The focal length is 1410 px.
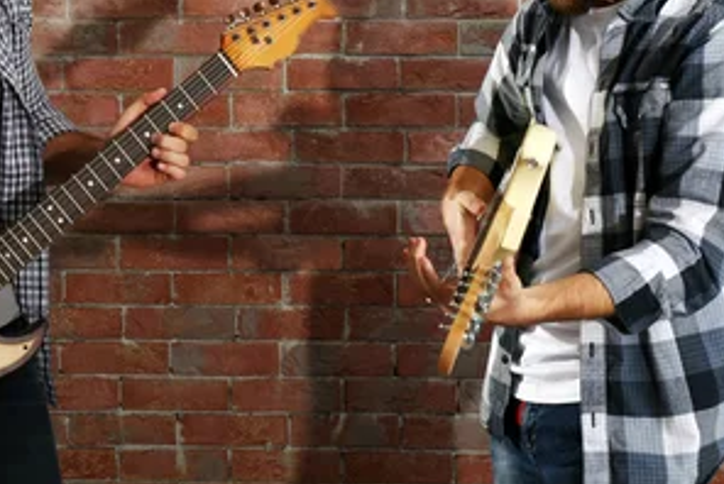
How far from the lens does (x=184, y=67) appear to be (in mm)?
3352

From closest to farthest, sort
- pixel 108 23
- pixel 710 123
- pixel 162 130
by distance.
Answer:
pixel 710 123
pixel 162 130
pixel 108 23

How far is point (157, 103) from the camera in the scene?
2.64m

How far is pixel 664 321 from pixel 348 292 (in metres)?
1.27

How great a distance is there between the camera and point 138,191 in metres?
3.40

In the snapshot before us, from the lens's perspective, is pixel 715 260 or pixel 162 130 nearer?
pixel 715 260

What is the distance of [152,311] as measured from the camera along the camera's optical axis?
3.44 metres

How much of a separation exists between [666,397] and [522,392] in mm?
253

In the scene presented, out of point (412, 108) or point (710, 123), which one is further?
point (412, 108)

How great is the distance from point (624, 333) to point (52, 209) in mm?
1024

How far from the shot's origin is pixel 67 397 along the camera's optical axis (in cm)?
347

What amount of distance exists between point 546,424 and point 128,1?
60.8 inches

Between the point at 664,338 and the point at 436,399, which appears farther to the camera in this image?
the point at 436,399

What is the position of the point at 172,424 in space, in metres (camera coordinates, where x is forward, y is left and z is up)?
(3.49, 0.47, -0.45)

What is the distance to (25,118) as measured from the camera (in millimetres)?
2625

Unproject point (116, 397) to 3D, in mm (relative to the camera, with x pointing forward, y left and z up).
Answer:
(3475, 606, -383)

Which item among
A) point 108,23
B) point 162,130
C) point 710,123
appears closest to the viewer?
point 710,123

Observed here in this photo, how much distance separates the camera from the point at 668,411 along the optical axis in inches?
89.9

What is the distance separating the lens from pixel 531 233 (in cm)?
244

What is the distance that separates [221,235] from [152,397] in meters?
0.44

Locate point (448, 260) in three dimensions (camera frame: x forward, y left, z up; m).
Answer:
(3.51, -0.21, -0.04)

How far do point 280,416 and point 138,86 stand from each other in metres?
0.88

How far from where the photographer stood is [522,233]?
2235mm
